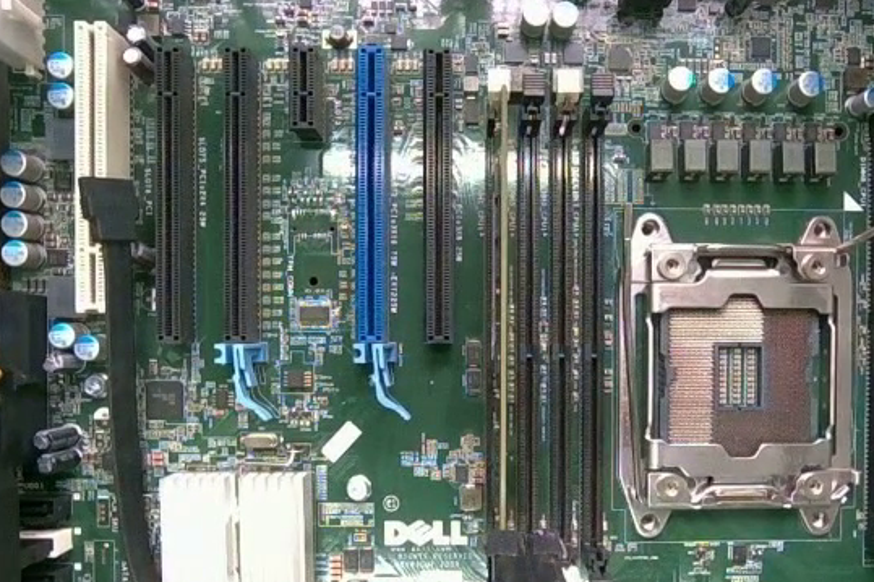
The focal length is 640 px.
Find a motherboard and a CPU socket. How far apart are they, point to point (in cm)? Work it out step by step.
Motherboard: pixel (602, 367), depth ≈ 20.1 cm
CPU socket: pixel (735, 331), depth ≈ 20.2 cm
Difference across the image ≈ 4.4 cm
Depth difference = 20.2 - 20.1 = 0.1 cm
Distance = √(difference across the image² + depth difference²) = √(4.4² + 0.1²) = 4.4 cm
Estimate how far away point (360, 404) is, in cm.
20.2
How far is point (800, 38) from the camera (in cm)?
20.4
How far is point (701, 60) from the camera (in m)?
0.203
